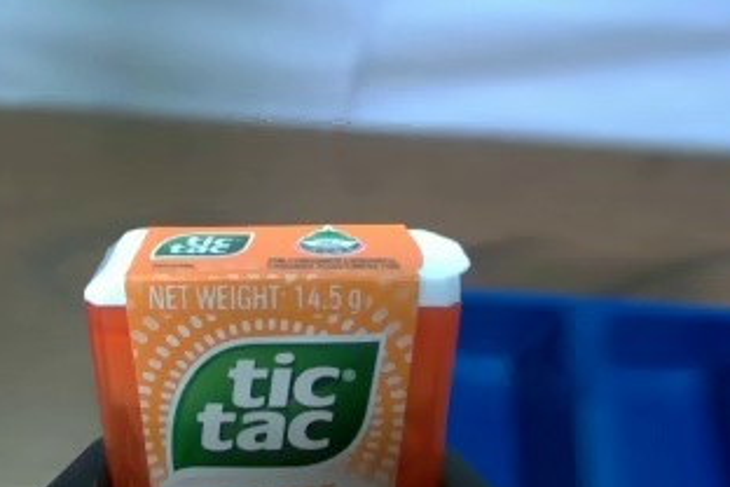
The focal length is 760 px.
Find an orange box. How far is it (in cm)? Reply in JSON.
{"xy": [272, 328], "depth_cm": 7.2}
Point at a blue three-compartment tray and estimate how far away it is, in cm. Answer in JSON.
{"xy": [637, 420], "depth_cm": 38.8}
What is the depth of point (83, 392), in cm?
38.5
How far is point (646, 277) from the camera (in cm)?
42.9
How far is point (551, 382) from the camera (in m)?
0.341
